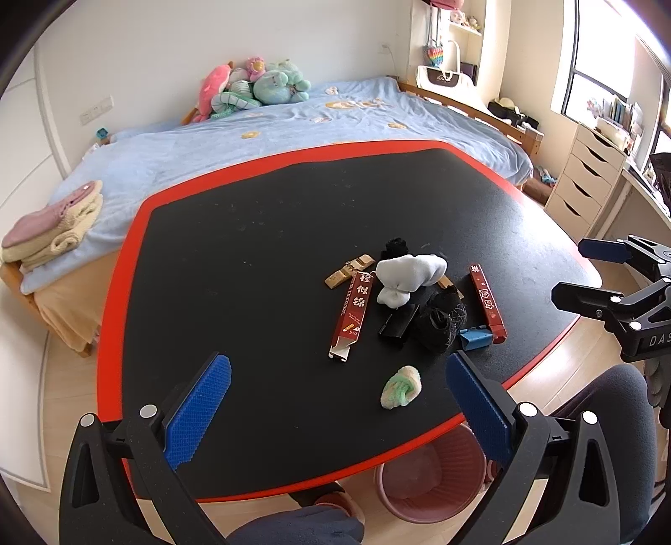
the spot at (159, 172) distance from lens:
63 cm
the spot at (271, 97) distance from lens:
101 cm
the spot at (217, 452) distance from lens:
16 cm
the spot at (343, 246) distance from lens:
30 cm
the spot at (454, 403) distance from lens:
18 cm
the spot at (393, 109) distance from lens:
100 cm
